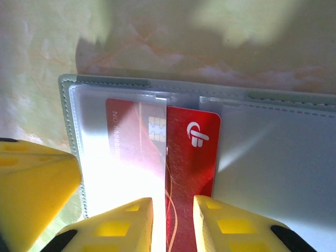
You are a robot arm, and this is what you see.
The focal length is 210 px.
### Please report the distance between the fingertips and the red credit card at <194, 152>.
approximately 27 millimeters

